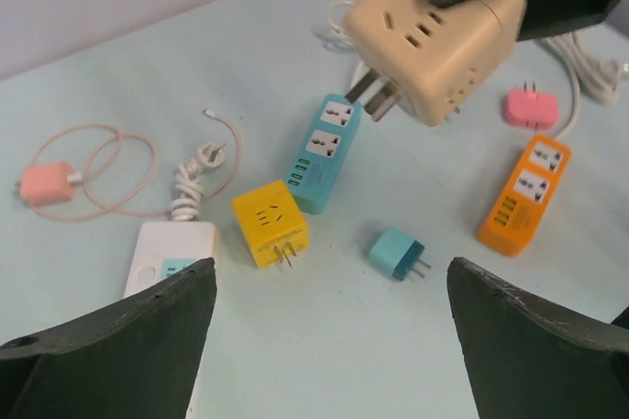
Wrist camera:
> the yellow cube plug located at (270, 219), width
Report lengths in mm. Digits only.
60
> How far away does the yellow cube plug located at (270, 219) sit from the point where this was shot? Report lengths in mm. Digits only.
383
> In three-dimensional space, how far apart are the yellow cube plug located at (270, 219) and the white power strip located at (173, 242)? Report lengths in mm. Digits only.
106
